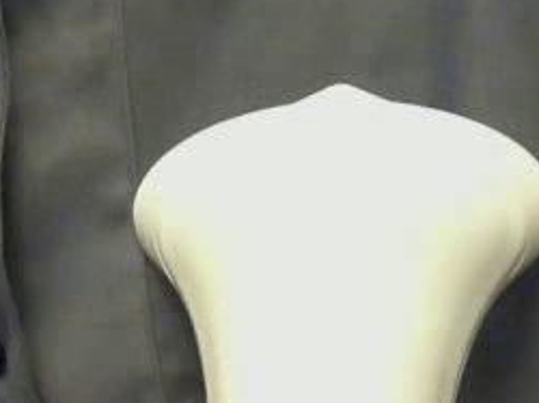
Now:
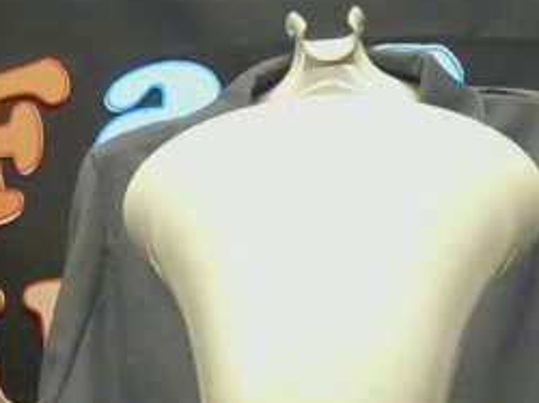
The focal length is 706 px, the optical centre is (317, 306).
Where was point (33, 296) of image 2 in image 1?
out of view
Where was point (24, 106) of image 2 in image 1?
out of view
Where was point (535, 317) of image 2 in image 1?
out of view
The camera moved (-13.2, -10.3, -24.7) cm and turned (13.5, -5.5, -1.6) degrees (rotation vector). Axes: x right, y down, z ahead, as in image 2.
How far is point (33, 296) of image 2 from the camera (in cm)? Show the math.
Same point in image 1: out of view, so can't triangulate
Depth by eye ≈ 121.0 cm
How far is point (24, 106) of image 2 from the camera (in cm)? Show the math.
Same point in image 1: out of view, so can't triangulate
Depth by eye ≈ 122.3 cm
